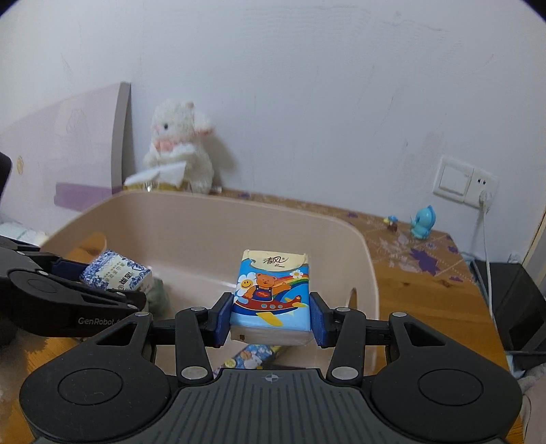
> is the long cartoon-print box thinner than 7 cm across
Answer in JSON.
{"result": true}
